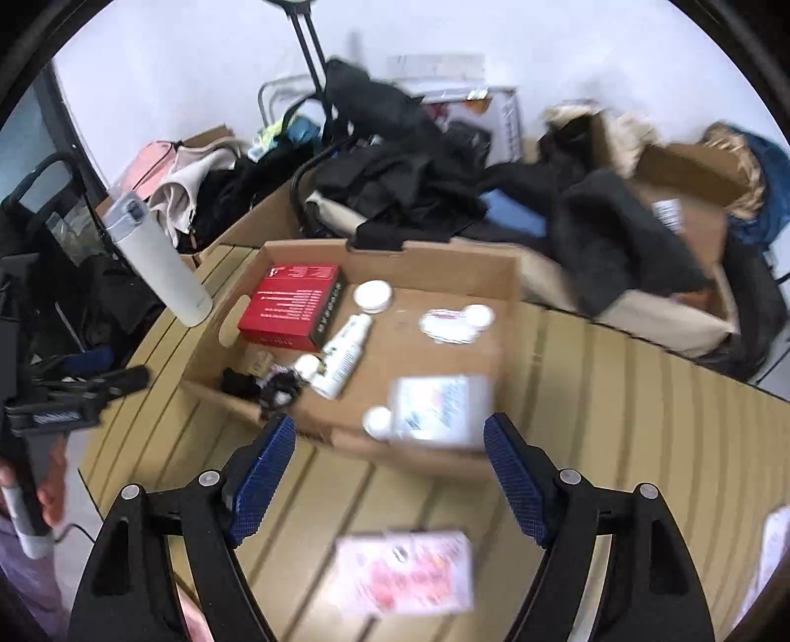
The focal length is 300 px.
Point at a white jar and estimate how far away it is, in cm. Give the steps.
Location: (374, 296)
Edges: (357, 306), (391, 286)
Apparent size = sqrt((391 - 357)^2 + (306 - 286)^2) = 39 px
Real size ≈ 4.4 cm
Distance from the camera = focal length * real size / apparent size = 300 * 4.4 / 39 = 33.8 cm
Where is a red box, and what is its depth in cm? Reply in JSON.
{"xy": [291, 303], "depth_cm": 32.9}
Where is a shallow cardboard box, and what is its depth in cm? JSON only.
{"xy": [510, 277], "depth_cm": 28.8}
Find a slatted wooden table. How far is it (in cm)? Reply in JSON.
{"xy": [618, 395], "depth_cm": 24.6}
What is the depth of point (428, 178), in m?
0.410
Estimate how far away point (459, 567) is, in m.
0.180
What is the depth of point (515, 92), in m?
0.453
